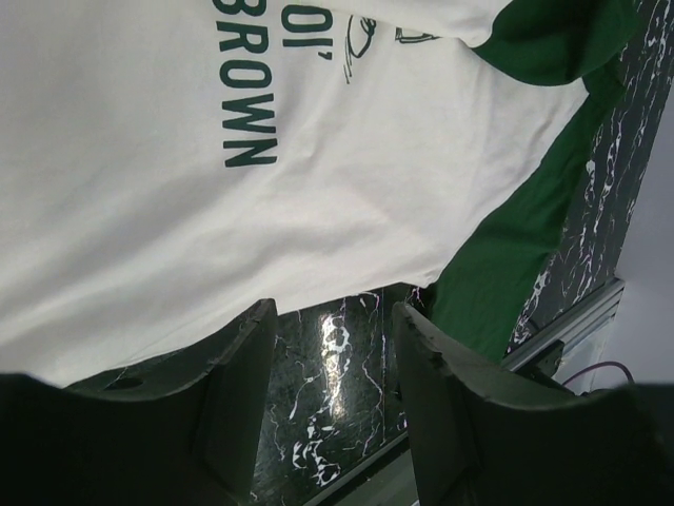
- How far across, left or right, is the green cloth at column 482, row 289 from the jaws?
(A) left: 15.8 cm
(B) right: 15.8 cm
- B
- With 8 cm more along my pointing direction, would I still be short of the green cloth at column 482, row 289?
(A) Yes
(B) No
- A
